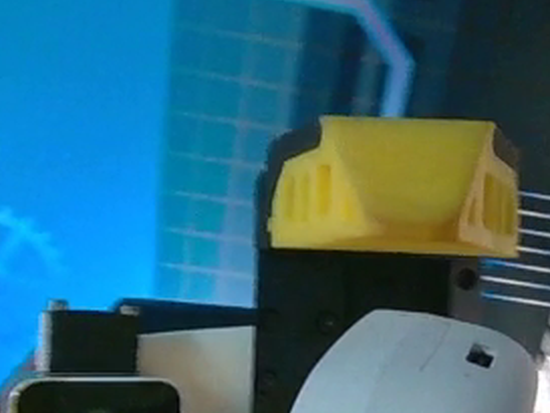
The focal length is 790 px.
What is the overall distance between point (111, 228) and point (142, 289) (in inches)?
2.64

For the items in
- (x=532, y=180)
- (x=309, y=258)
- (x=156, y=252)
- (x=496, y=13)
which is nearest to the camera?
(x=309, y=258)

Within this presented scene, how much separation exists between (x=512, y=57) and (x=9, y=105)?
0.44 metres

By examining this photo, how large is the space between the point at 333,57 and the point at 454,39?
4.14 inches

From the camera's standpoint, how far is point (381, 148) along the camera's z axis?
0.14m

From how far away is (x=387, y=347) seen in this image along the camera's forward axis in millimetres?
89

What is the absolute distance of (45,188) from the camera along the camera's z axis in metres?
0.76

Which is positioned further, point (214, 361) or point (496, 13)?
point (496, 13)

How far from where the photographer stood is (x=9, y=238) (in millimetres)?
780

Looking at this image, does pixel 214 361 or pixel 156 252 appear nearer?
pixel 214 361

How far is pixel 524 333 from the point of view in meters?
0.78

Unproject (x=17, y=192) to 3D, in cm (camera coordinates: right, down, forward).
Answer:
(-23.5, -1.1, 76.3)

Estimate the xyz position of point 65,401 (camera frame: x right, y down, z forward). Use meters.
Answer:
(-0.050, 0.047, 0.190)

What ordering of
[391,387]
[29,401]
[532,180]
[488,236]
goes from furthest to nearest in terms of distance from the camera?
1. [532,180]
2. [29,401]
3. [488,236]
4. [391,387]

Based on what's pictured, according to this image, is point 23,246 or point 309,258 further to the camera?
point 23,246

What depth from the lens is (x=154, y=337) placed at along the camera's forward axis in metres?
0.21

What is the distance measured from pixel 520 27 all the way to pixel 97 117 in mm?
378

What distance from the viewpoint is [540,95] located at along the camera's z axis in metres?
0.70

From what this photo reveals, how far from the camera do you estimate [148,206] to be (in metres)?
0.76

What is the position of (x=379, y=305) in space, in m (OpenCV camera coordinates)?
(0.027, 0.026, 0.203)

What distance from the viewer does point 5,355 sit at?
2.715 ft

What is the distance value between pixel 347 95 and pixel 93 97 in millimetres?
222
